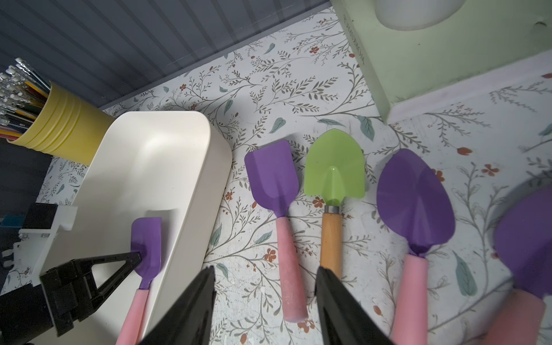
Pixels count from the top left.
Input: Could you work out how far sideways the hand must move to line up with the green trowel?
a: 0.084 metres to the right
b: 0.084 metres to the left
Output: a: 0.084 metres to the right
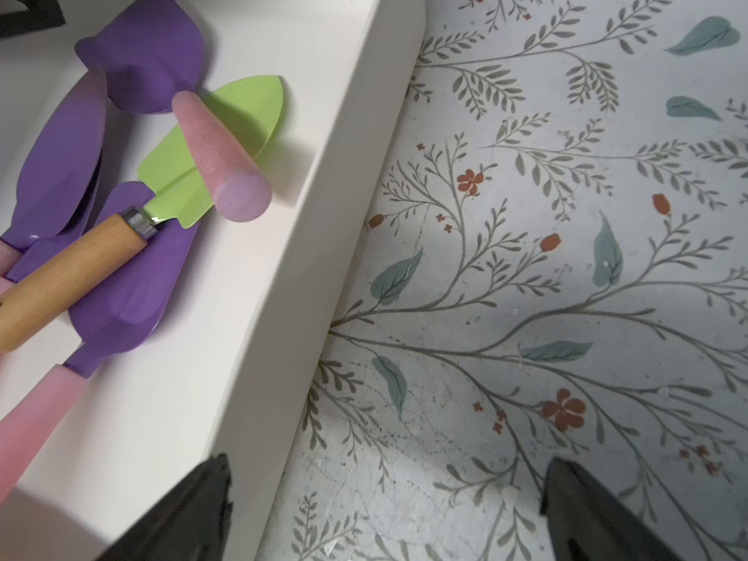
Input: Could you work out how far sideways the hand must move to line up with the green blade?
a: 0.086 metres to the left
b: 0.086 metres to the right
Output: a: 0.086 metres to the left
